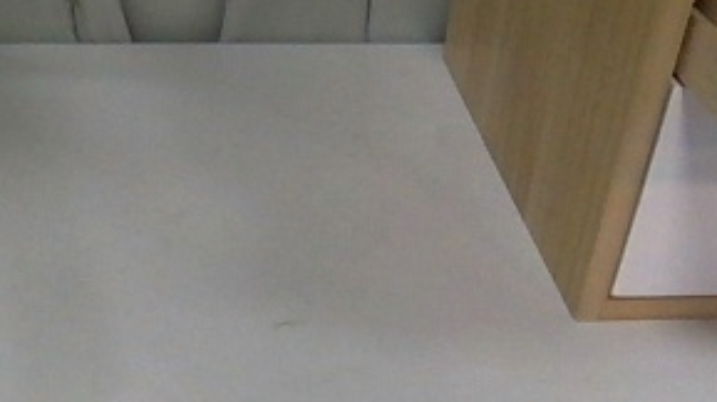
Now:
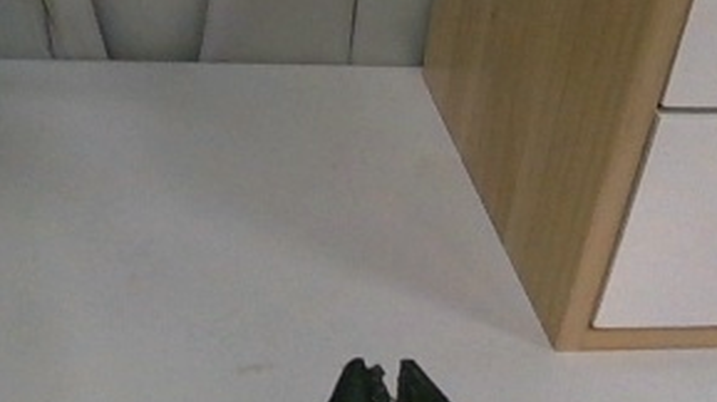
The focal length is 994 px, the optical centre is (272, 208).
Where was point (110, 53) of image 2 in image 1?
[133, 35]
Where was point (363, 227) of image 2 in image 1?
[387, 198]
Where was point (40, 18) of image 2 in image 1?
[67, 3]
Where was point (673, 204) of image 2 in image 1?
[690, 167]
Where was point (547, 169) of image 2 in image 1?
[566, 138]
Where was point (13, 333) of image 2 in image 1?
[54, 301]
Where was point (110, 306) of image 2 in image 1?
[146, 275]
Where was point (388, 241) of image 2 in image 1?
[412, 212]
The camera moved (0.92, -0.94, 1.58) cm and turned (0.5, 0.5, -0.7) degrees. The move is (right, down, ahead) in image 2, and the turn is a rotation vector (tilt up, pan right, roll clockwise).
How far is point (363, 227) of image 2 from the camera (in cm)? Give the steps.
Same point in image 1: (387, 198)
Lens distortion: small
With the camera's turn undone = (387, 198) rotated by (-0.5, -0.5, 0.7) degrees = (378, 208)
Shift in y = 208 − 227 = -19 px
Pixels from centre = 208 − 208 = 0 px
Depth = (focal length × move down − pixels from centre × move ahead) / shift = (994 × (-0.94) − 0 × 1.58) / (-19) = (-934.36 − 0) / (-19) = -934.36 / (-19) = 49.2 cm
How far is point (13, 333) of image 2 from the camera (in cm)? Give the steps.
Same point in image 1: (54, 301)
Lens distortion: small
With the camera's turn undone = (54, 301) rotated by (-0.5, -0.5, 0.7) degrees = (44, 307)
Shift in x = 44 − 13 = 31 px
Pixels from centre = 44 − 272 = -228 px
Depth = (focal length × move right − pixels from centre × move ahead) / shift = (994 × 0.92 − (-228) × 1.58) / 31 = (914.48 − (-360.24)) / 31 = 1274.72 / 31 = 41.1 cm
